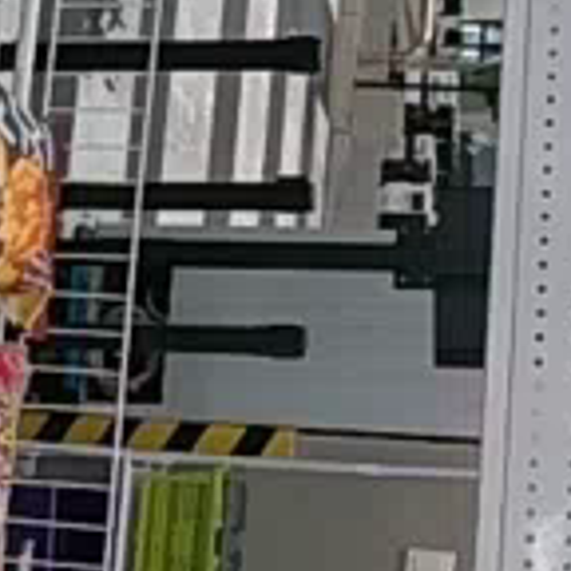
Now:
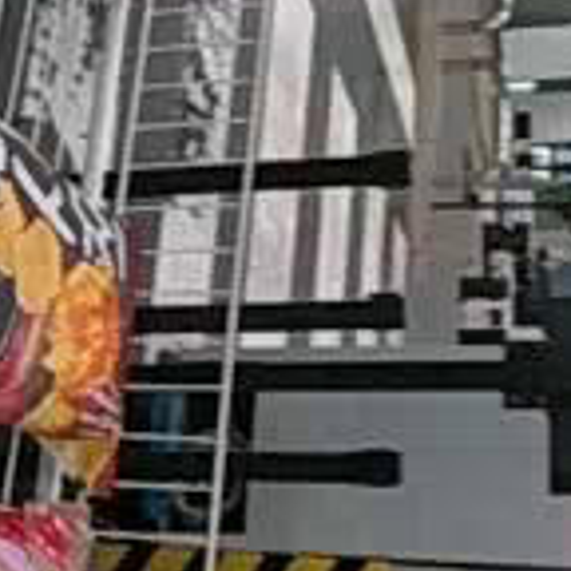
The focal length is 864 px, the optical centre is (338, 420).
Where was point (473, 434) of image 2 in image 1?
[369, 311]
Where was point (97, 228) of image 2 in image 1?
[30, 130]
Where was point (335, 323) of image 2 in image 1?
[246, 203]
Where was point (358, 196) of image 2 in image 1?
[277, 74]
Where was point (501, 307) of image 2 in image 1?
[423, 191]
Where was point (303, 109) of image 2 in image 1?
out of view
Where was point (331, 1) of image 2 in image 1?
out of view
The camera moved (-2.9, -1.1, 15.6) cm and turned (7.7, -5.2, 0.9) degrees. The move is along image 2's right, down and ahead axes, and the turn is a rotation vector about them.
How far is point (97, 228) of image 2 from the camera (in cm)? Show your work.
In image 1: (30, 130)
Lens distortion: small
Corrected for the turn = (30, 130) rotated by (-7.7, 5.2, -0.9) degrees = (121, 264)
Disparity in y = 264 - 228 = 36 px
Pixels from centre = 264 - 420 = -156 px
Depth = (focal length * move down - pixels from centre * move ahead) / disparity = (864 * (-1.1) - (-156) * 15.6) / 36 = (-950.4 - (-2433.6)) / 36 = 1483.2 / 36 = 41.2 cm
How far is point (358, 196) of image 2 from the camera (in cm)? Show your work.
In image 1: (277, 74)
Lens distortion: small
Corrected for the turn = (277, 74) rotated by (-7.7, 5.2, -0.9) degrees = (352, 204)
Disparity in y = 204 - 196 = 8 px, too small to triangulate
Depth: about 526.2 cm
